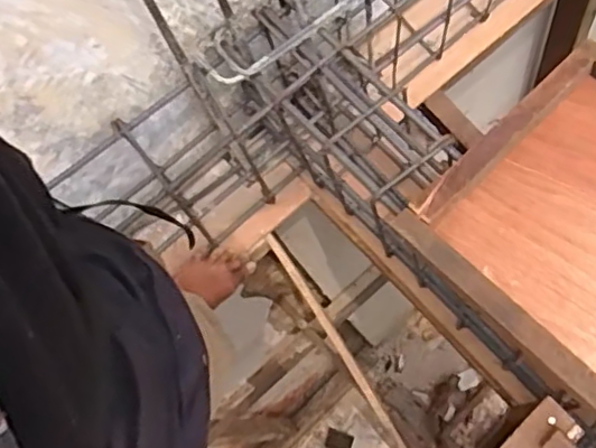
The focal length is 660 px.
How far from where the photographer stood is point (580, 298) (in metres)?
0.774

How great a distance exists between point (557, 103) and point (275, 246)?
0.634 meters

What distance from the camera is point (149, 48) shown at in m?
1.003

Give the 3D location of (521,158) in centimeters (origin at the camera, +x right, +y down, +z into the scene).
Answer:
(30.5, -8.8, 86.3)

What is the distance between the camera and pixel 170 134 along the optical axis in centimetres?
122.4

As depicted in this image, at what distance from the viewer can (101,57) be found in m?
0.963

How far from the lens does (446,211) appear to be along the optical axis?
0.834 m

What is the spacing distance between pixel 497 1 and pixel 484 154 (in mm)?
629

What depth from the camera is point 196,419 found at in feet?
1.532

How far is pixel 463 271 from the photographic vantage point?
0.782 m

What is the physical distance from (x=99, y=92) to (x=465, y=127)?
0.665 meters

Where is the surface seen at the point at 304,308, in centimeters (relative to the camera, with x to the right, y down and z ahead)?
(4.1, 28.4, 240.9)

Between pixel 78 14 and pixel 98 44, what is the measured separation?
68 mm

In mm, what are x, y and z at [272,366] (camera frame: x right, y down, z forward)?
(-62, 479, 2435)

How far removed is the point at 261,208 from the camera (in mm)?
1314

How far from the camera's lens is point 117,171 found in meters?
1.191
